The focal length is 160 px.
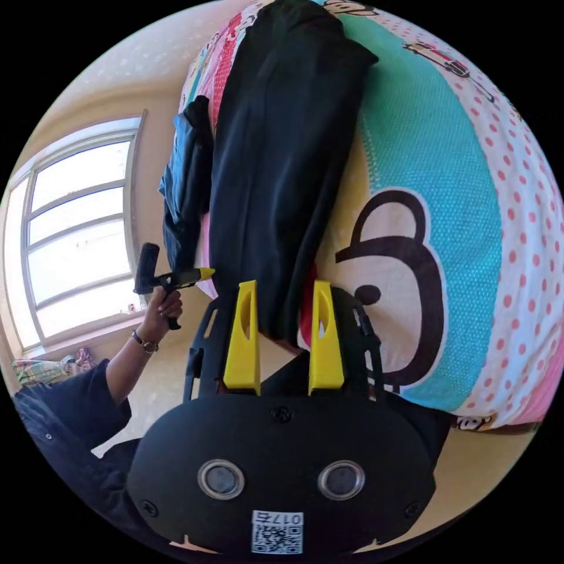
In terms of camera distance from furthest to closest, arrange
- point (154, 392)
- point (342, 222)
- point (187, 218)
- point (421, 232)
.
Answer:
1. point (154, 392)
2. point (187, 218)
3. point (342, 222)
4. point (421, 232)

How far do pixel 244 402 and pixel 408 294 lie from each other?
0.128 metres

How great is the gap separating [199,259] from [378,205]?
0.522m

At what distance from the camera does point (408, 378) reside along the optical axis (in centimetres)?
10.4

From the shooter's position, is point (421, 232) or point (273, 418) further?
point (421, 232)

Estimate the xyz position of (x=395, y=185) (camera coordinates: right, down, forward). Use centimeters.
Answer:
(8.8, -7.9, 9.4)

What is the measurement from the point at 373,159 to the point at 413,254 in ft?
0.277

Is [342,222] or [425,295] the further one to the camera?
[342,222]

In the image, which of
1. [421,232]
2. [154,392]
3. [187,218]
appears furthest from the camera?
[154,392]

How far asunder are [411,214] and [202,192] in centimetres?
41.9

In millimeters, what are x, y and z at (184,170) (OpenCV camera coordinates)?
(-234, -285, 293)

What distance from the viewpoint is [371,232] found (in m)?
0.118

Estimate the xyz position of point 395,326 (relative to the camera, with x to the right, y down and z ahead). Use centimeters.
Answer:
(9.3, 3.1, 11.3)

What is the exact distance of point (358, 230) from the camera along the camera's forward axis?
0.410ft

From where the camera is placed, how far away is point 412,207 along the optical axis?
8.9 cm

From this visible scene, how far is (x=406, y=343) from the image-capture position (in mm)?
106

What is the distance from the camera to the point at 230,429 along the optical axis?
39mm

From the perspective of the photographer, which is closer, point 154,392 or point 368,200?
point 368,200

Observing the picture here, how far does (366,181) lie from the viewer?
109 millimetres

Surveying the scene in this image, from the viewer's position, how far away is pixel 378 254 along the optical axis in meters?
0.117

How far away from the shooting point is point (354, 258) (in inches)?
5.22

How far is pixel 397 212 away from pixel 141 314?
5.467ft

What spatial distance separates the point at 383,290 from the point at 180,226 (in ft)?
1.734
